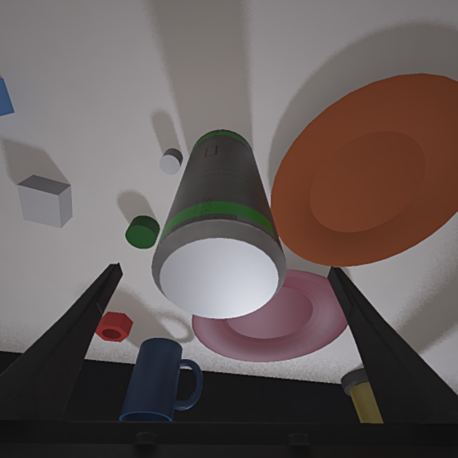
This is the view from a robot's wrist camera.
* **the plate at pixel 279,323 horizontal offset from tool tip:** Right: 7 centimetres.
* **the mug at pixel 158,382 lateral side relative to the gripper:** Left.
* **measured fingertip distance to the nut at pixel 114,323:** 26 centimetres.
* **axial distance tip to the plate at pixel 371,172:** 11 centimetres.
* **fingertip-to-cap at pixel 171,161 lateral offset:** Left: 4 centimetres.
* **gap fingertips the can at pixel 220,234:** 4 centimetres.
